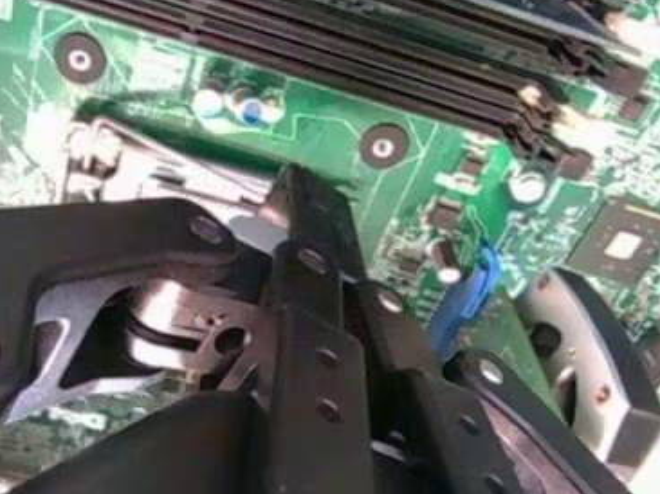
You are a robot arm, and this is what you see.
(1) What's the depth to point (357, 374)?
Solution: Approximately 95mm.
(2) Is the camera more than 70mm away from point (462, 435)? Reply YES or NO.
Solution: YES.
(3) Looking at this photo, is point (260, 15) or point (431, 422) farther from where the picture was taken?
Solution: Point (260, 15).
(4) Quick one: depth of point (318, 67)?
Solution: Approximately 162mm.
